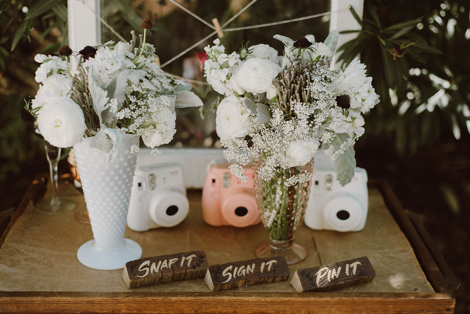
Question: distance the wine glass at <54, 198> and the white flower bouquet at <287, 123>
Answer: 0.539 m.

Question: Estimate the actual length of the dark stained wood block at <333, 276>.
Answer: 0.134 m.

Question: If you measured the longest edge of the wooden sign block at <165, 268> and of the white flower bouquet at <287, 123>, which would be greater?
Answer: The white flower bouquet.

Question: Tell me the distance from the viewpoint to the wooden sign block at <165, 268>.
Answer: 0.952 m.

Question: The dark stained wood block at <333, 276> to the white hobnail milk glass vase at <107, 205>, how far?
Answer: 0.382 m.

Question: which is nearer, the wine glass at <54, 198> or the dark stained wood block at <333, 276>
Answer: The dark stained wood block.

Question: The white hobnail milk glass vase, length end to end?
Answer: 0.219 m.

